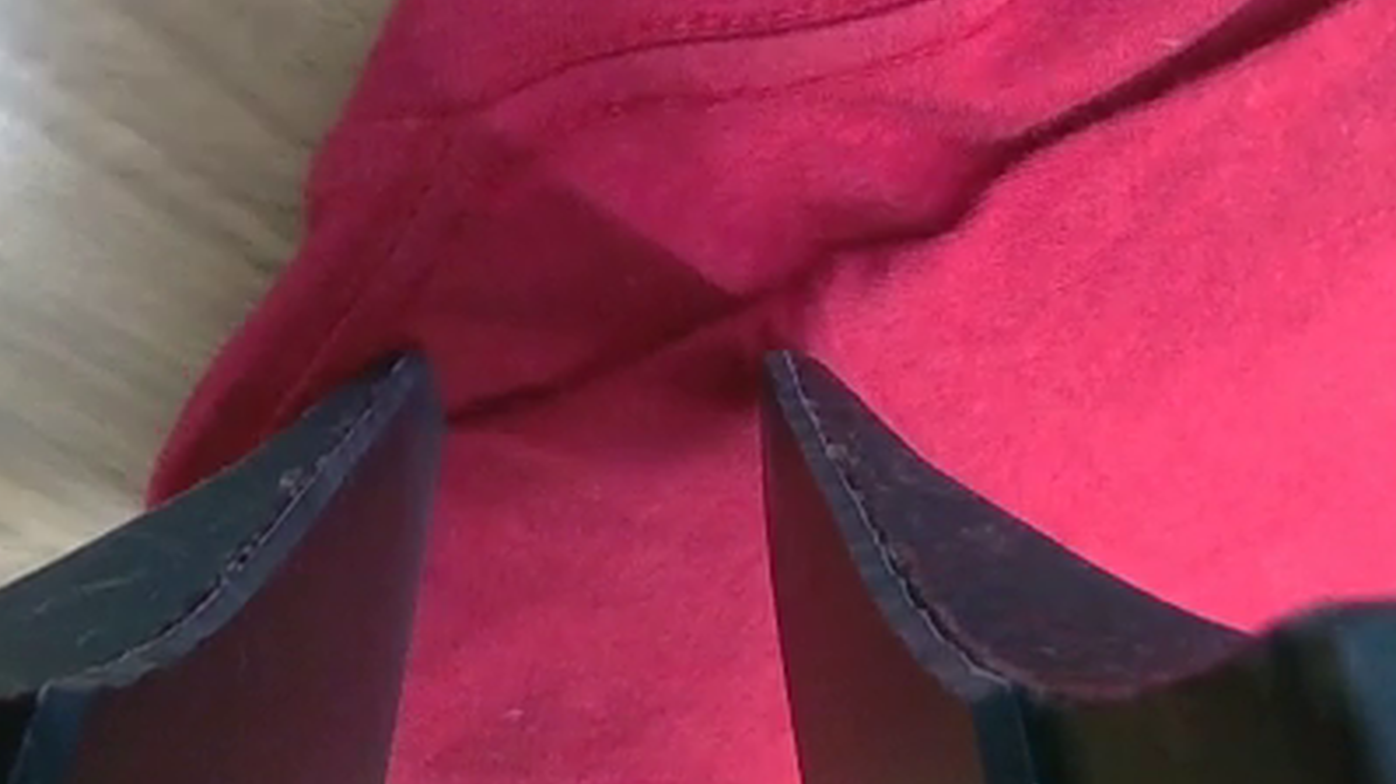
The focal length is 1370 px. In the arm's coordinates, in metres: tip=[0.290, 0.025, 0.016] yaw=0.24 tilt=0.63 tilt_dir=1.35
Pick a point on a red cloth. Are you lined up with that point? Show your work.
Red cloth: pixel (1222, 96)
Going straight down, the gripper lands at: (585, 368)
Offset right in the picture ≈ 0.075 m
Offset up in the picture ≈ 0.026 m
Picture right, in the arm's axes = (cos(yaw), sin(yaw)) = (cos(0.24), sin(0.24)) = (0.971, 0.238)
Picture up, in the arm's axes = (-sin(yaw), cos(yaw)) = (-0.238, 0.971)
Move = offset right * picture right + offset up * picture up = 0.075 * (0.971, 0.238) + 0.026 * (-0.238, 0.971) = (0.067, 0.043) m
Target = tip + move = (0.290, 0.025) + (0.067, 0.043) = (0.357, 0.068) m
Length of the move = sqrt(0.067^2 + 0.043^2) = 0.080 m
Lined up (within 0.02 m)? 0.080 >= 0.02, so no
